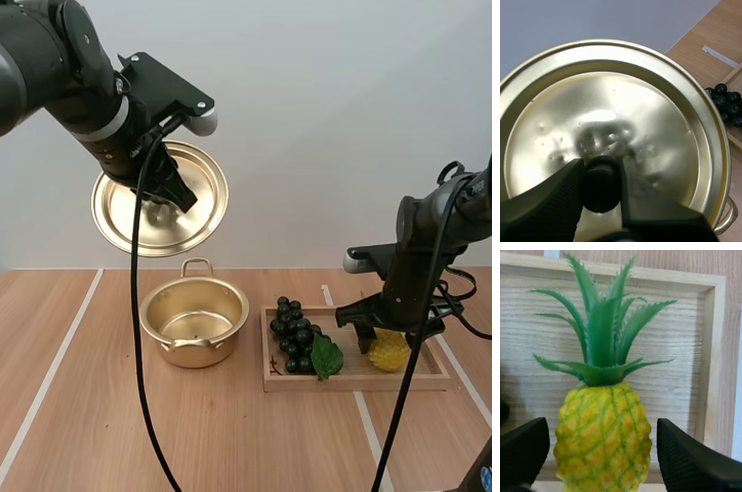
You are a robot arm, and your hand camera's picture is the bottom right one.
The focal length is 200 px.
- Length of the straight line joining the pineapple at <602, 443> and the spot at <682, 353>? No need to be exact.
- 10 cm
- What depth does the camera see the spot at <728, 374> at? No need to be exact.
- 16 cm
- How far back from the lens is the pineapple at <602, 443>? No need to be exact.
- 9 cm
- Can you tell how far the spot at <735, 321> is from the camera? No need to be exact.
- 16 cm
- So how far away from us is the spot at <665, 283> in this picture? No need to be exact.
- 14 cm
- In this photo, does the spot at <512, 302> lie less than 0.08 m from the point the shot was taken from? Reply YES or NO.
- NO
